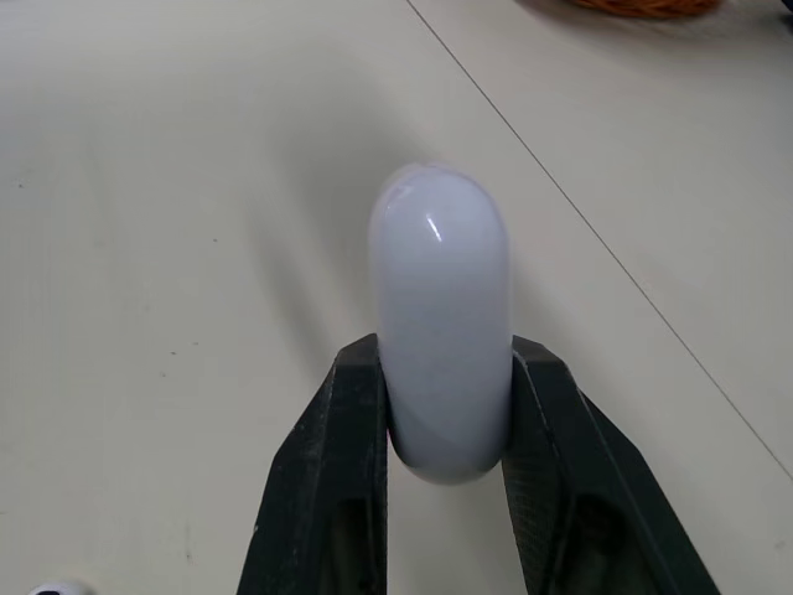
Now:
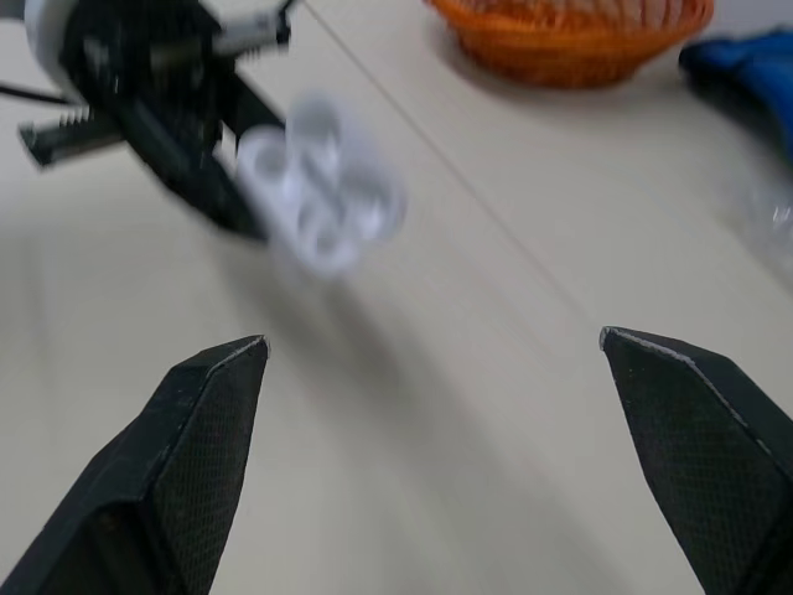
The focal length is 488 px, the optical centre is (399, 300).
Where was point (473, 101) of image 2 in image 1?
[527, 25]
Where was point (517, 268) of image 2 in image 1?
[578, 242]
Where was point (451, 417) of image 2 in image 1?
hidden
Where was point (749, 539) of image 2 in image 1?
on the gripper
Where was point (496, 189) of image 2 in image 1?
[553, 137]
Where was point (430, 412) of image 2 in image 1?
hidden
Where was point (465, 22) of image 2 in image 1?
out of view
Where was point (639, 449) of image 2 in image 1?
on the gripper
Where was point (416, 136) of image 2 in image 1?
[454, 66]
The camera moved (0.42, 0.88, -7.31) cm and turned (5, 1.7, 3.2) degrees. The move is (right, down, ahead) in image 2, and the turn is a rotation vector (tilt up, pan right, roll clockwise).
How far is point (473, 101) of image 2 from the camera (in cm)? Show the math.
In image 1: (527, 25)
Lens distortion: small
Without the rotation = (527, 25) rotated by (-5, -1.7, -3.2) degrees = (493, 74)
Disparity in y = 74 - 101 = -27 px
Pixels from centre = 74 - 300 = -226 px
Depth = (focal length × move down - pixels from centre × move ahead) / disparity = (488 × 0.88 - (-226) × (-7.31)) / (-27) = (429.44 - 1652.06) / (-27) = -1222.62 / (-27) = 45.3 cm
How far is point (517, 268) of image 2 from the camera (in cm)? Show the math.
In image 1: (578, 242)
Lens distortion: small
Without the rotation = (578, 242) rotated by (-5, -1.7, -3.2) degrees = (558, 276)
Disparity in x = 558 - 517 = 41 px
Pixels from centre = 558 - 399 = 159 px
Depth = (focal length × move right - pixels from centre × move ahead) / disparity = (488 × 0.42 - 159 × (-7.31)) / 41 = (204.96 - (-1162.29)) / 41 = 1367.25 / 41 = 33.3 cm
